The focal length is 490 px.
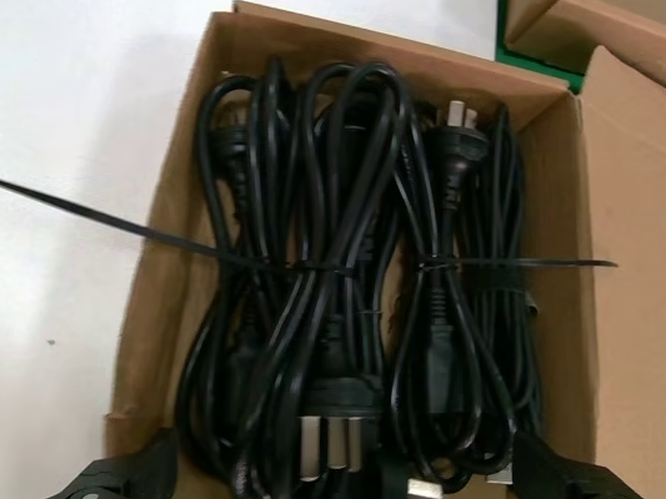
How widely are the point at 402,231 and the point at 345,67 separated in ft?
0.291

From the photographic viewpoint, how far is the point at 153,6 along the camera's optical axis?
26.9 cm

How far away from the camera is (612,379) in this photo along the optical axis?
22.6 cm

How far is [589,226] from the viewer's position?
240mm

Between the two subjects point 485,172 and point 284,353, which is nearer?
point 284,353

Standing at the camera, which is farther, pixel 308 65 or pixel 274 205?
pixel 308 65

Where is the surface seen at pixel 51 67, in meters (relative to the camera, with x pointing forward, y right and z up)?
(0.249, -0.148, 0.096)

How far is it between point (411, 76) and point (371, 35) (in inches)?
1.28

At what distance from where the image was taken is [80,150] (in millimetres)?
243

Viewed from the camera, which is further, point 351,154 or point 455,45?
point 455,45

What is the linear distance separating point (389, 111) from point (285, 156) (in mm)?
51

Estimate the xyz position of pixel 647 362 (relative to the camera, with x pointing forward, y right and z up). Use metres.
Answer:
(0.241, 0.152, -0.055)

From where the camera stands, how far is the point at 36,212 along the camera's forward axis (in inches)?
9.16

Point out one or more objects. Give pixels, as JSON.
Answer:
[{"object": "cables", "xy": [340, 296]}]

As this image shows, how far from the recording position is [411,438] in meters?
0.231

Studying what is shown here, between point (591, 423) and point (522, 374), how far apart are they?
0.034m

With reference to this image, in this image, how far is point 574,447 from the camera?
0.730ft

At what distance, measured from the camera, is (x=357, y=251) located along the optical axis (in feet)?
0.679
